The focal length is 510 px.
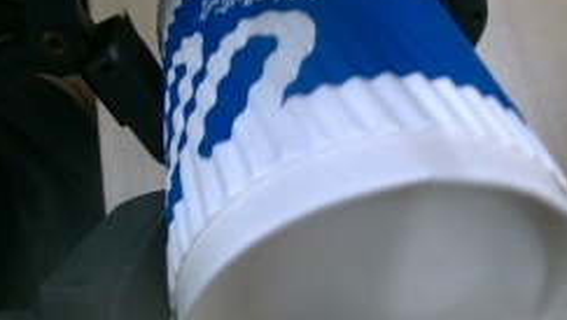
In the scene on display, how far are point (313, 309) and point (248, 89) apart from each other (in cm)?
3.2

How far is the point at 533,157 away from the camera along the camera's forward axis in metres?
0.061

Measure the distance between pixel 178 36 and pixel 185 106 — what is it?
0.064ft

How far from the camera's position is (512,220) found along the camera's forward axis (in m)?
0.063

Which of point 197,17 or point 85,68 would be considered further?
point 85,68

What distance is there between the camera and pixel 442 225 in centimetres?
6.3

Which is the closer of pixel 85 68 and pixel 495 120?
pixel 495 120

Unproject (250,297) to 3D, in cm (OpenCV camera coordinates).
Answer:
(-0.4, 1.8, 6.6)

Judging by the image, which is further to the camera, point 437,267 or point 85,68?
point 85,68

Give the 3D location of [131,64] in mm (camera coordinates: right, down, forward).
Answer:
(-33, -21, 114)

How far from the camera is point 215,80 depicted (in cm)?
7.1

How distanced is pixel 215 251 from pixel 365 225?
1.8 cm

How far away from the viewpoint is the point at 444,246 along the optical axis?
66 millimetres

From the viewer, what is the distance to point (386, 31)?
0.221 feet

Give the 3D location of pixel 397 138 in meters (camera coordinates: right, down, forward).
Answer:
(0.012, -0.002, 0.055)

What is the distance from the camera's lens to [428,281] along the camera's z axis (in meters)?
0.070

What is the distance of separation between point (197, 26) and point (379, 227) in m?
0.044

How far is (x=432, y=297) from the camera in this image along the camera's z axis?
7.2 centimetres

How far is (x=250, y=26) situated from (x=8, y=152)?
0.238 metres

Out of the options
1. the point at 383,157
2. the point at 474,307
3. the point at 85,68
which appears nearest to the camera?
the point at 383,157

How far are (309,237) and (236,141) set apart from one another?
0.048 feet

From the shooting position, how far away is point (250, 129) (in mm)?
62

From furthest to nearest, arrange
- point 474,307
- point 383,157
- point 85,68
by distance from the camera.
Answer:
point 85,68, point 474,307, point 383,157
